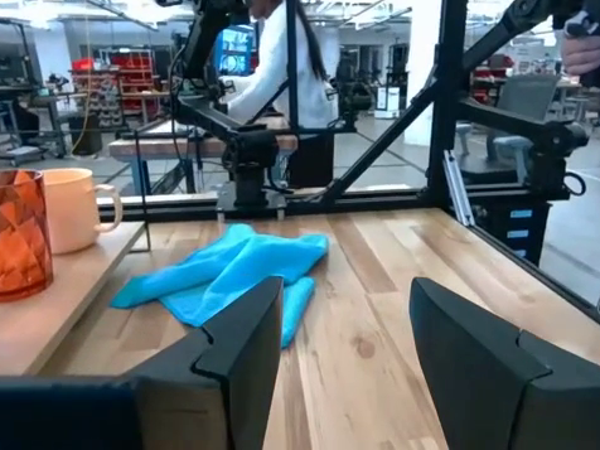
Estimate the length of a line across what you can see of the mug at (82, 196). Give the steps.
Actual size ≈ 9.8 cm
Edges: (80, 167), (87, 245)
Size in pixels = sqrt((87 - 80)^2 + (245 - 167)^2) = 78 px
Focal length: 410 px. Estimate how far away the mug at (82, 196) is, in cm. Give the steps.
Distance = focal length * actual size / size in pixels = 410 * 9.8 / 78 = 51.5 cm
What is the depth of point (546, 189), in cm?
83.5
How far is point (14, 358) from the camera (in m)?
0.312
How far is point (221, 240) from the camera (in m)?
0.642
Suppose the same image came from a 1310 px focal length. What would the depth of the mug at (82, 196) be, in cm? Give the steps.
Distance = focal length * actual size / size in pixels = 1310 * 9.8 / 78 = 164.6 cm
